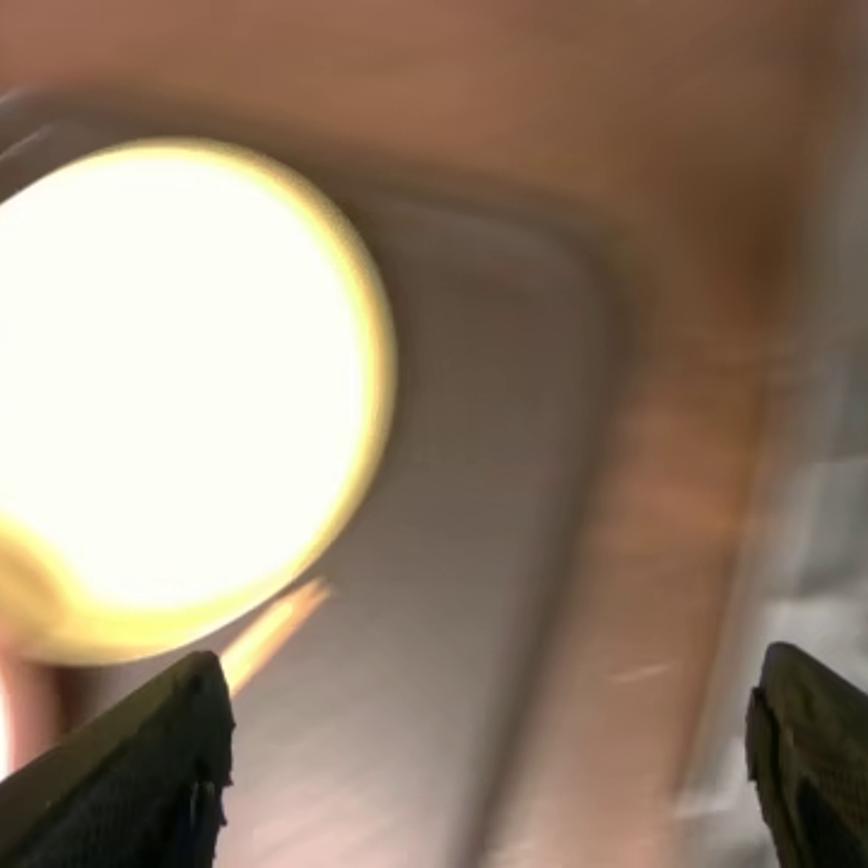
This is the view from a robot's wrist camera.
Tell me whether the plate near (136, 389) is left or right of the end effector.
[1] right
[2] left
[2] left
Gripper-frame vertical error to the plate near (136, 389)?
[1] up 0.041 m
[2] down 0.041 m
[2] down 0.041 m
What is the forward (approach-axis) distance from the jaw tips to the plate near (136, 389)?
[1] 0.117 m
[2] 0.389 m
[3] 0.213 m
[3] 0.213 m
